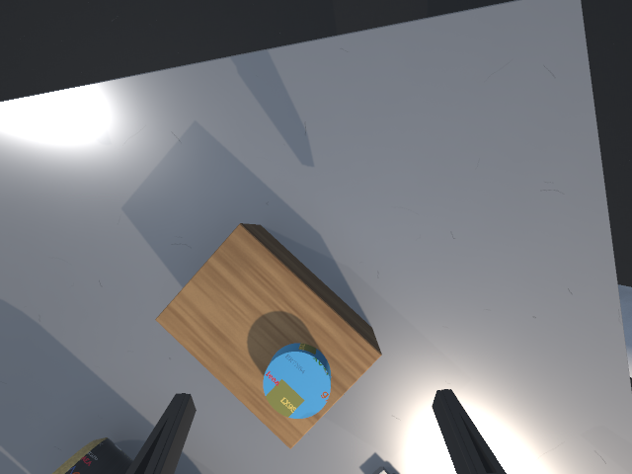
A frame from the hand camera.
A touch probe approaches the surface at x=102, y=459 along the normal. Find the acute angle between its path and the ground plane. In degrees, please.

12 deg

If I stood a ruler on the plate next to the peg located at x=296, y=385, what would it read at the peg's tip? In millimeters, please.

10 millimeters

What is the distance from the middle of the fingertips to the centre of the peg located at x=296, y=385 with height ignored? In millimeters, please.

12 millimeters

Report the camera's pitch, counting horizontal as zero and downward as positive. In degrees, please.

86 deg

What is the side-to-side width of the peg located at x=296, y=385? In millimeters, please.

31 millimeters

